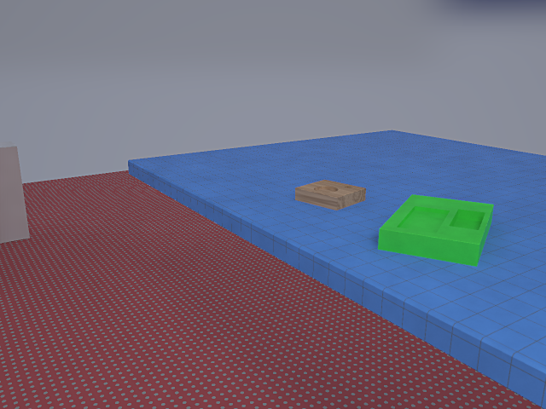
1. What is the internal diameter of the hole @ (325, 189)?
~0.035 metres
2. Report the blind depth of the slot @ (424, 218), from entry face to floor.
~0.005 metres
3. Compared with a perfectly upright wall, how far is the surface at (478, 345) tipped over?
~0°
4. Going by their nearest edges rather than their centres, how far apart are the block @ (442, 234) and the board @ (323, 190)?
~0.074 metres
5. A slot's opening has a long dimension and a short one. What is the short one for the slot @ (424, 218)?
~0.042 metres
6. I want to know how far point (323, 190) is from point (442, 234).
~0.241 metres
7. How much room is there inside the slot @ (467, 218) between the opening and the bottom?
~0.012 metres
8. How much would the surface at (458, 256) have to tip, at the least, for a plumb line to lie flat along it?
~0°
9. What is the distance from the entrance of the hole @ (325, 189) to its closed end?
~0.005 metres
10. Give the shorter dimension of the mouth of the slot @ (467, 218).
~0.031 metres
